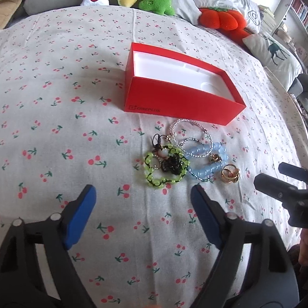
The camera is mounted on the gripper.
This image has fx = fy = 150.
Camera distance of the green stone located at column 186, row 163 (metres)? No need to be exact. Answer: It's 0.16 m away.
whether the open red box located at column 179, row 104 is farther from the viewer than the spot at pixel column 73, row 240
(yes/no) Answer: Yes
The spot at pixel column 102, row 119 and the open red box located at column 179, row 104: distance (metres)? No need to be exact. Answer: The distance is about 0.10 m.
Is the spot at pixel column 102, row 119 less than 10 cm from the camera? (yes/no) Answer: No
